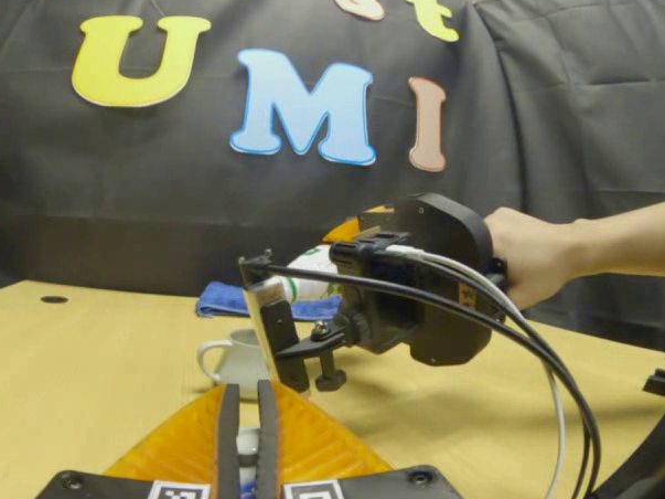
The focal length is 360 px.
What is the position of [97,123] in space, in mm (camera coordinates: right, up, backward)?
(-548, 352, -656)

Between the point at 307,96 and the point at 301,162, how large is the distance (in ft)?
0.700

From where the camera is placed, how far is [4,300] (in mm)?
477

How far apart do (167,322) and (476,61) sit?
136.7 centimetres

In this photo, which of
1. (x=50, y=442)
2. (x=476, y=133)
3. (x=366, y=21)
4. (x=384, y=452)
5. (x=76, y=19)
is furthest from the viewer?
(x=476, y=133)

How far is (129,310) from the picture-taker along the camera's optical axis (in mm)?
614

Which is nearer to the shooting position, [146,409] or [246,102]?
[146,409]

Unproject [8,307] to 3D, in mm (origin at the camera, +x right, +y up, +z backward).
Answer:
(-602, -141, -449)

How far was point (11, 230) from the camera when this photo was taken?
594mm

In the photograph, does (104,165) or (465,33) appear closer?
(104,165)

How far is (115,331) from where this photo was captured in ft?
1.585

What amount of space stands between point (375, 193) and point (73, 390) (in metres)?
0.844

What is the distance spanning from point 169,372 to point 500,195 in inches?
42.67

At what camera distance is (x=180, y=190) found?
763 millimetres

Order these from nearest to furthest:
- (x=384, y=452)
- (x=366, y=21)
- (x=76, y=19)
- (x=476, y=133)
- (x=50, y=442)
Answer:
(x=50, y=442)
(x=384, y=452)
(x=76, y=19)
(x=366, y=21)
(x=476, y=133)

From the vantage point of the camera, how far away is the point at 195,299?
2.630 feet

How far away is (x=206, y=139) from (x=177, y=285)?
419mm

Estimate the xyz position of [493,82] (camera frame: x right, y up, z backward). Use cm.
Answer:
(63.5, 65.6, -105.8)

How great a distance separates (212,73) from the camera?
767 mm

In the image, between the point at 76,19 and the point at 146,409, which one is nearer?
the point at 146,409

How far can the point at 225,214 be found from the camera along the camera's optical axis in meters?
0.810

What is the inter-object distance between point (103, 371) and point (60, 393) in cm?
8.2

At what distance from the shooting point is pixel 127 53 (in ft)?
2.179
